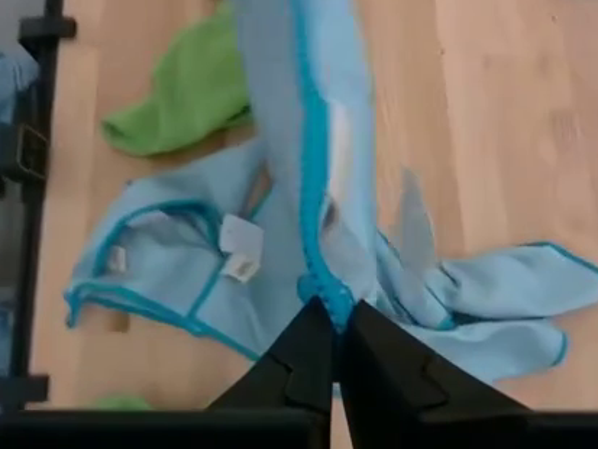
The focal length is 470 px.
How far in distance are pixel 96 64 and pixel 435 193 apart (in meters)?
0.384

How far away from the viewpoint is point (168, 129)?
1.469 ft

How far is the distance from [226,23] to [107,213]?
0.774 ft

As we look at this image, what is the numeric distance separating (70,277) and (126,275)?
0.187 feet

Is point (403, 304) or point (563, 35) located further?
point (563, 35)

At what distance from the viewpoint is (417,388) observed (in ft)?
0.208

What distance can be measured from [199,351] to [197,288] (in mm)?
62

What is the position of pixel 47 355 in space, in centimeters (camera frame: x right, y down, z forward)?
(-23.6, 12.3, 42.8)

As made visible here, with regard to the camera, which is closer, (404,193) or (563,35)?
(404,193)

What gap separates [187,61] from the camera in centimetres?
46.7

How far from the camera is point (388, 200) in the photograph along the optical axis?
1.569 feet

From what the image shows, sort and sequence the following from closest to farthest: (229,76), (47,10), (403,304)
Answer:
(403,304)
(229,76)
(47,10)

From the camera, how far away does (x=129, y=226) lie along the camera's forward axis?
1.371ft

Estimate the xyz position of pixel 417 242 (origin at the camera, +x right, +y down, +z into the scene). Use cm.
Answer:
(11.7, 1.8, 46.8)

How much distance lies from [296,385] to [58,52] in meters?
0.553

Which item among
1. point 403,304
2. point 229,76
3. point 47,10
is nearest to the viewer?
point 403,304

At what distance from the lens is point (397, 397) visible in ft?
0.209

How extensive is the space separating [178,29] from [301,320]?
0.504 metres

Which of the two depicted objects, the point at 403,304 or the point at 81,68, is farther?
the point at 81,68

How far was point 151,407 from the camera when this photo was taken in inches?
16.57

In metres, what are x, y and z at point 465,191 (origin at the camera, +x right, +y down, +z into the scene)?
(0.169, -0.033, 0.484)

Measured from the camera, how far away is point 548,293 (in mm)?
441

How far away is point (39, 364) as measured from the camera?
0.425 meters
